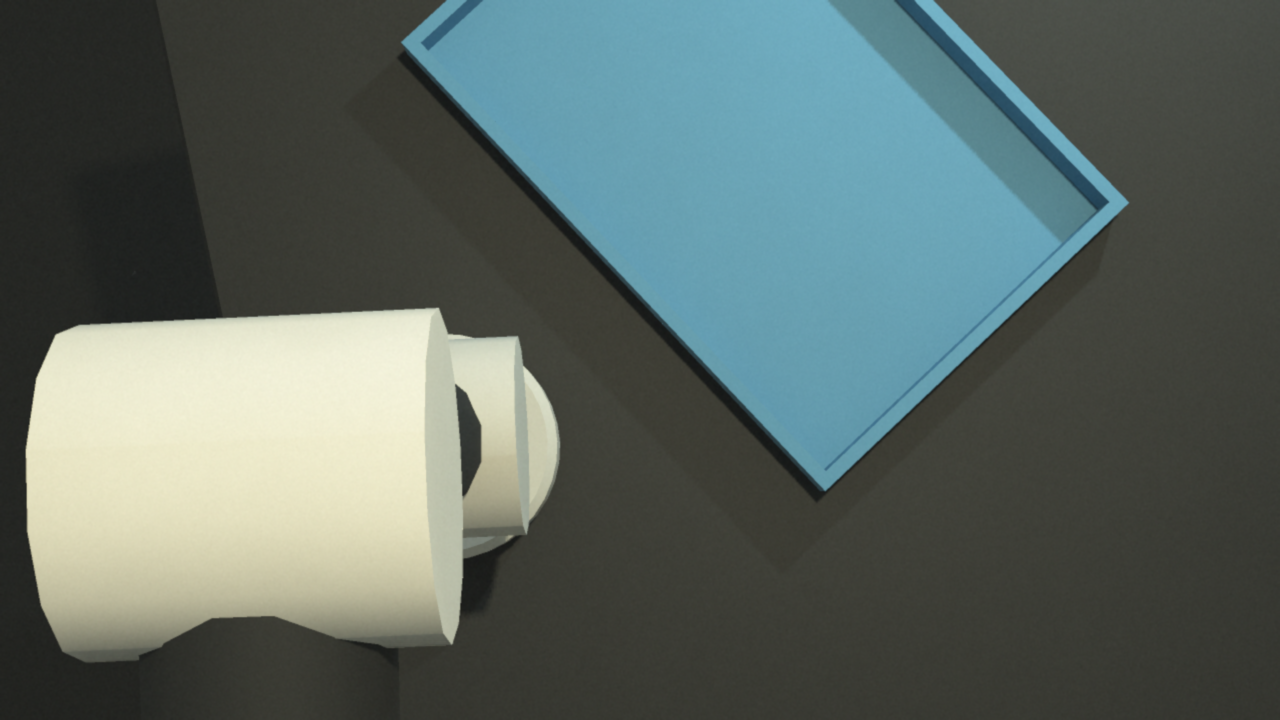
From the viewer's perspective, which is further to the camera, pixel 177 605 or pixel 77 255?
pixel 77 255

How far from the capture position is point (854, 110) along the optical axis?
2.717 ft

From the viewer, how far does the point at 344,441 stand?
36.9 centimetres

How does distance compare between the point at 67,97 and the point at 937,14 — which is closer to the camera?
the point at 937,14

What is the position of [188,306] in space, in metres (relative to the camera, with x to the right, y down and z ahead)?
(-0.435, -0.052, 1.728)

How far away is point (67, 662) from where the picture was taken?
1704mm

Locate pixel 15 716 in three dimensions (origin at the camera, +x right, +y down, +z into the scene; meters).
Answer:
(-0.592, 0.338, 1.700)

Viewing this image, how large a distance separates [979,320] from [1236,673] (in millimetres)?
197

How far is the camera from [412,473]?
368mm

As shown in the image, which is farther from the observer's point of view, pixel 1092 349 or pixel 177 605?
pixel 1092 349

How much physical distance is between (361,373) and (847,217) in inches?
18.85

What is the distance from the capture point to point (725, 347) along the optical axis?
82.0cm

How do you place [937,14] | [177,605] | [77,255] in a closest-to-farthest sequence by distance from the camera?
[177,605] → [937,14] → [77,255]

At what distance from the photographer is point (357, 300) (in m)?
0.825

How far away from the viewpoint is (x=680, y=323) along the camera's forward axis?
2.630ft

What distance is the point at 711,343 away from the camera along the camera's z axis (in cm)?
82.0

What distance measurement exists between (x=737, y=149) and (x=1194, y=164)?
21.2 centimetres

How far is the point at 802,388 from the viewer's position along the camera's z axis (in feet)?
2.687

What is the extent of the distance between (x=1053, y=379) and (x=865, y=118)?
14.8 centimetres

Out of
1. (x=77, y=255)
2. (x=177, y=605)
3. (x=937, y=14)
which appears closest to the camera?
(x=177, y=605)

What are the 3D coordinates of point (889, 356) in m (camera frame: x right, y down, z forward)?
(0.114, -0.002, 0.820)

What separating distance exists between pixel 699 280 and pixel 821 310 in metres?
0.058

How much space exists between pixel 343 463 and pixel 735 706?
0.475 metres
